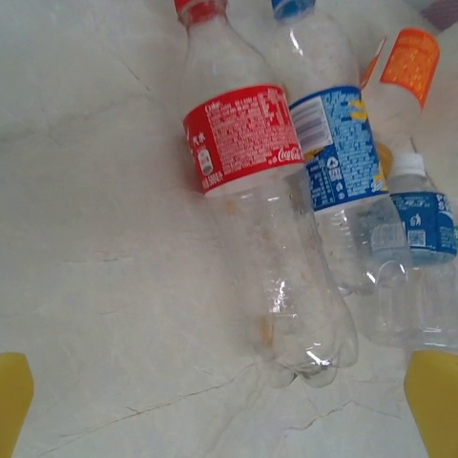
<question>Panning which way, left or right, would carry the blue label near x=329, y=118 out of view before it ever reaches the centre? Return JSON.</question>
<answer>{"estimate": "left"}</answer>
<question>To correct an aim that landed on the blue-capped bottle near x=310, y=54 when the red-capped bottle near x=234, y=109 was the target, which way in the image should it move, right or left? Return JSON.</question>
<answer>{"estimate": "left"}</answer>
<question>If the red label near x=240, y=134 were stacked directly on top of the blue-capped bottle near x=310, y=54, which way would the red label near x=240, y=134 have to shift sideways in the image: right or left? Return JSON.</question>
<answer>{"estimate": "right"}</answer>
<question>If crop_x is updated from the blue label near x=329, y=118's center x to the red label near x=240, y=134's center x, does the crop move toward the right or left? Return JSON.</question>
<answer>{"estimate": "left"}</answer>
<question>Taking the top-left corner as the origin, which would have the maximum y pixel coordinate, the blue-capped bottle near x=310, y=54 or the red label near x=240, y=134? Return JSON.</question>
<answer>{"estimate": "the red label"}</answer>
